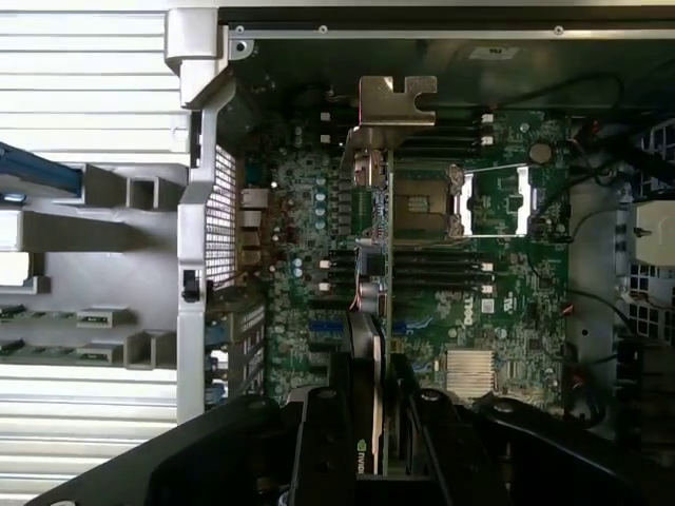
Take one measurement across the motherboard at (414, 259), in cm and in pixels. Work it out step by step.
Real size ≈ 29.6 cm
Endpoints: (249, 259), (566, 259)
Size in the image = 566 − 249 = 317 px
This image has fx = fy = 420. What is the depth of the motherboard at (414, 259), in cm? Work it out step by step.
Distance = focal length × real size ÷ size in the image = 420 × 29.6 ÷ 317 = 39.2 cm
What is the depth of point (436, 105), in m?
0.39
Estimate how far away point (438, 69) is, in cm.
30.9
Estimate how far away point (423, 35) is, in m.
0.24
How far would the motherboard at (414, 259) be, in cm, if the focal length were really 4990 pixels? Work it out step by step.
Distance = focal length × real size ÷ size in the image = 4990 × 29.6 ÷ 317 = 465.9 cm
